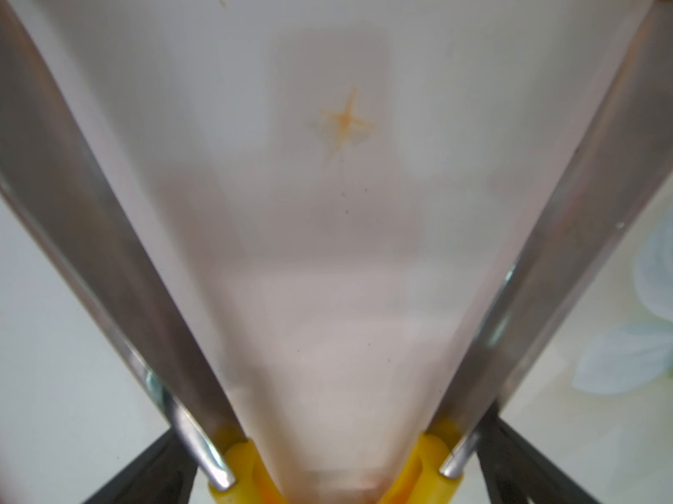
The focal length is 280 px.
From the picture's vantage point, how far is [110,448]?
112mm

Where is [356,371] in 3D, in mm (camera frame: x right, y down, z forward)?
(7, 44, 108)

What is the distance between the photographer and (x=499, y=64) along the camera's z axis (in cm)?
8.2

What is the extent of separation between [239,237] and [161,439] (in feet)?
0.190

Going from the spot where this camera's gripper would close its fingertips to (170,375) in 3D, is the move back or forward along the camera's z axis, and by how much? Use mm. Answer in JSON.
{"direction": "back", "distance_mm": 17}

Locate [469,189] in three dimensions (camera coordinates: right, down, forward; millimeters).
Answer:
(43, -19, 91)

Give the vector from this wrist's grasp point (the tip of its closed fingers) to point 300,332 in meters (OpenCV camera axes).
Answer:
(-0.015, -0.027, 0.009)

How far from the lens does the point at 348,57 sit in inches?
3.14

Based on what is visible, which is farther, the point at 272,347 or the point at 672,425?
the point at 672,425

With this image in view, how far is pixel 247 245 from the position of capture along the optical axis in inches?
3.64

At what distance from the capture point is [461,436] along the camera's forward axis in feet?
0.284

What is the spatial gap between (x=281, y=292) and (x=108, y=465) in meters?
0.104

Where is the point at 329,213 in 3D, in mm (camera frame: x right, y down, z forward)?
(-2, -11, 91)

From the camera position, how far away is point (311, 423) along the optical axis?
0.373 ft

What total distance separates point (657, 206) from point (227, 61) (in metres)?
0.142

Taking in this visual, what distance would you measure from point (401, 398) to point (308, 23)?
0.122m

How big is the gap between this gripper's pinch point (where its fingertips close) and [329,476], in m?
0.049

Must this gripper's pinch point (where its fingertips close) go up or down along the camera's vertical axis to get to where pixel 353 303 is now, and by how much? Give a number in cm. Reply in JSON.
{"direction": "up", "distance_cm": 3.7}

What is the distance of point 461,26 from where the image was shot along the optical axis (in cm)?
7.9

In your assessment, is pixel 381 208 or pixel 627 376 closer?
pixel 381 208

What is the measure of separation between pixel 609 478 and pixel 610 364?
6.7 cm

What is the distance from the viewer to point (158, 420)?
0.109m

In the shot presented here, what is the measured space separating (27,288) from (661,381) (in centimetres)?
24.3

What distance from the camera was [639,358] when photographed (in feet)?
0.367
